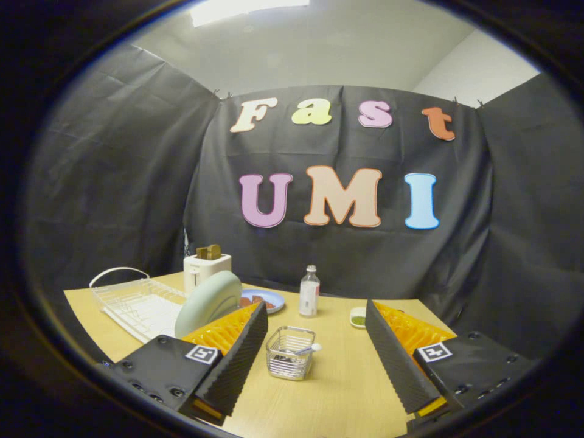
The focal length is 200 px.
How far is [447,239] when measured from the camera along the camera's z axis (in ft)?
2.219

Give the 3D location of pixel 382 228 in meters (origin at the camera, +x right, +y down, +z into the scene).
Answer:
(0.408, 0.047, 0.839)

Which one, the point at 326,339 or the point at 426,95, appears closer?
the point at 326,339

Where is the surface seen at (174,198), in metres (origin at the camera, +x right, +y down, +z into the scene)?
(-0.697, -0.141, 1.026)

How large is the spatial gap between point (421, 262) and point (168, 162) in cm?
143.5

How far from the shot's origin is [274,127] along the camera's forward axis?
1103mm

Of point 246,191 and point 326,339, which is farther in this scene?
point 246,191

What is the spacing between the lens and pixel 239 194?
3.634ft

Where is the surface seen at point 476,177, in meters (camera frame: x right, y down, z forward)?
(0.861, -0.246, 0.627)

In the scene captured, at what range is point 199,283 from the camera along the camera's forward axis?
596 millimetres

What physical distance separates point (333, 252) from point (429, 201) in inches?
21.46

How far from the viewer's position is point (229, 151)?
3.753ft

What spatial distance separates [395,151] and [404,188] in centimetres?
24.3

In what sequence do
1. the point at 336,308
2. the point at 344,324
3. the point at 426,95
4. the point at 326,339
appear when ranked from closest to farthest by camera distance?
the point at 326,339
the point at 344,324
the point at 336,308
the point at 426,95

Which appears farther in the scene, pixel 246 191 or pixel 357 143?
pixel 246 191

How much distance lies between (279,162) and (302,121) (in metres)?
0.335

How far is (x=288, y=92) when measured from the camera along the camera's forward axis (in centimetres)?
113.1

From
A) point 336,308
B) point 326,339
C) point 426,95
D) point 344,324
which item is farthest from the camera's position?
point 426,95

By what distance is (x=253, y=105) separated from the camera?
1173 mm

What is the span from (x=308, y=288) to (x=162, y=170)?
102.7 cm

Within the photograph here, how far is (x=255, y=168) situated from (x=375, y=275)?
89.7 centimetres

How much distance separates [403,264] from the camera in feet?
2.496

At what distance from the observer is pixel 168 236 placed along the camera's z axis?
99.0 cm
